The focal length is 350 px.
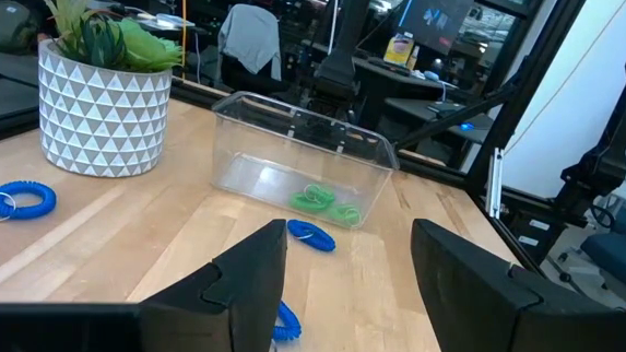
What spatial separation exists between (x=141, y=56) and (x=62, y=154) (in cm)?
13.9

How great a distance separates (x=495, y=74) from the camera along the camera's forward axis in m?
3.870

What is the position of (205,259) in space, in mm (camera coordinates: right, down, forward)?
(-101, 79, 336)

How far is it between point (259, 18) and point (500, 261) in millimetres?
3047

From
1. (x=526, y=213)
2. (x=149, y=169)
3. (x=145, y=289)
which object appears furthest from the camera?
(x=526, y=213)

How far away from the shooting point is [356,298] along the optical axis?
0.351 meters

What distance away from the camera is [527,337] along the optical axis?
0.056 metres

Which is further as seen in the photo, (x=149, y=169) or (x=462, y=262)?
(x=149, y=169)

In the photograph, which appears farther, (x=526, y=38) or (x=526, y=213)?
(x=526, y=38)

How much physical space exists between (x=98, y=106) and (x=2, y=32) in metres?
3.717

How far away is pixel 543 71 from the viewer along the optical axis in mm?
662

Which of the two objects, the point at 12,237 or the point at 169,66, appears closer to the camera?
the point at 12,237

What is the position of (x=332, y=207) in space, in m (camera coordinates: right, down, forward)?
(0.025, 0.040, 0.456)

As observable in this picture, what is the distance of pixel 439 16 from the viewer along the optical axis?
53.28 inches

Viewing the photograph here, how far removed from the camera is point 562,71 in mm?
2475

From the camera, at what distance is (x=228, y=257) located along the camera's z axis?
75 mm

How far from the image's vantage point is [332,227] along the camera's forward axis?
1.517 feet

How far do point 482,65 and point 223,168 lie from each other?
161.36 inches

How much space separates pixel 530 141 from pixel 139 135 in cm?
297.4

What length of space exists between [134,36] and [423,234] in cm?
40.9

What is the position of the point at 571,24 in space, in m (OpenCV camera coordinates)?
(0.473, -0.277, 0.629)

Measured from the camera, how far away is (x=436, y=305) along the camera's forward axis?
0.288 ft

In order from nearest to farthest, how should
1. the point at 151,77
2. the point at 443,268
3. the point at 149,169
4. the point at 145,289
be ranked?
1. the point at 443,268
2. the point at 145,289
3. the point at 151,77
4. the point at 149,169
